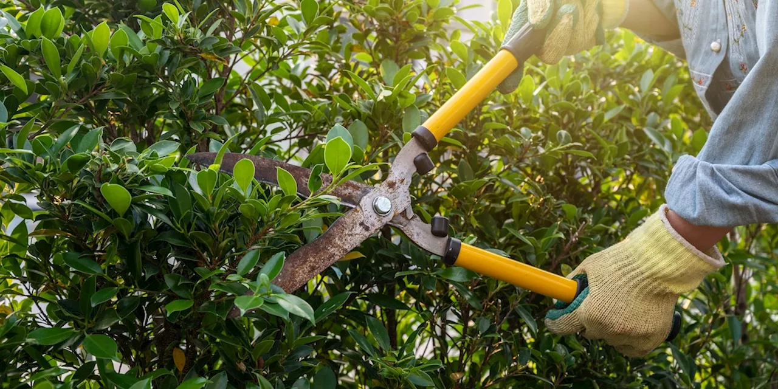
- Depth estimate for the gardening glove at (634, 288), please. Measure in mm. Format: JSON
- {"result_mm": 1058}
- Teleop here, how wide is the gardening glove at (634, 288) so I can set the jaws? Measure in mm. Format: JSON
- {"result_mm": 109}
- What's the depth to the shear handle grip at (525, 275)? Measure in mm. Format: JSON
- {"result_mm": 1061}
- How much is the distance from the gardening glove at (634, 288) to the metal blade at (297, 172)? Measure in mm. Format: JSON
- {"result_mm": 369}
- The hedge shears: how long? Measure in mm. Format: JSON
- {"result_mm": 531}
